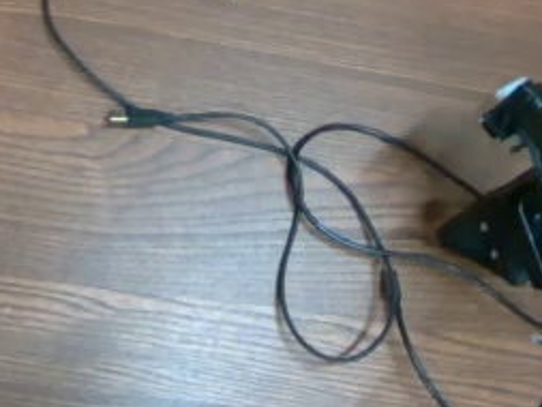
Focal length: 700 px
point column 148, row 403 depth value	50.2 cm
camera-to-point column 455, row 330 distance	57.9 cm
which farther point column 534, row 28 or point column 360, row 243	point column 534, row 28
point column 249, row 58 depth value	58.3 cm
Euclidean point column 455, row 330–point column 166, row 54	32.4 cm
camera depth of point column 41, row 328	49.3 cm
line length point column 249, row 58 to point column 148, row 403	28.5 cm
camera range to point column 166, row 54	56.3 cm
